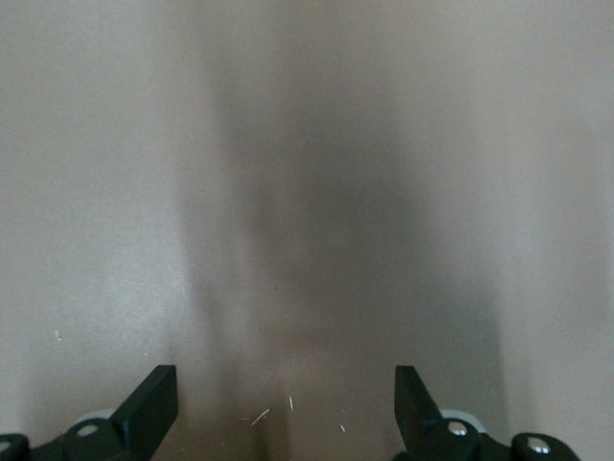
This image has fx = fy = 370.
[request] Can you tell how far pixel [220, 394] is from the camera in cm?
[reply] Approx. 26.9cm
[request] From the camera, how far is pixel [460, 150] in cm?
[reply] Approx. 31.0cm
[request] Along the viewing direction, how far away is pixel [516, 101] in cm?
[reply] Approx. 32.1cm
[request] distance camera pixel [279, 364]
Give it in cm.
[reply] Approx. 27.8cm
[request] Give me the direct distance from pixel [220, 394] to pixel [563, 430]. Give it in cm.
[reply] Approx. 30.9cm
